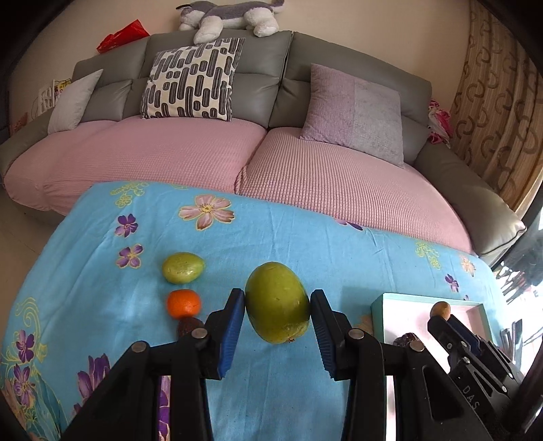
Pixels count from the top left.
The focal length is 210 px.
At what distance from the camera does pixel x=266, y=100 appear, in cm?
approximately 74.2 centimetres
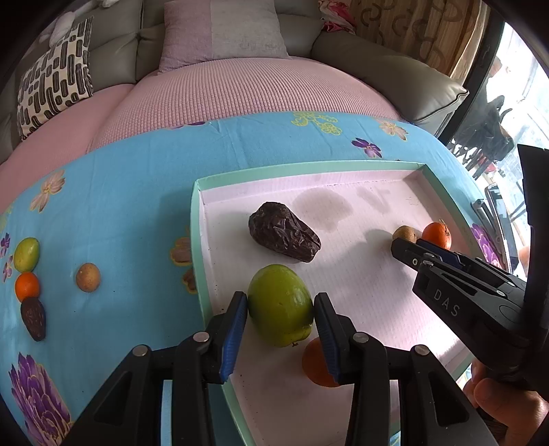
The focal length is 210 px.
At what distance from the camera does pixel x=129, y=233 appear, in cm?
approximately 16.1 centimetres
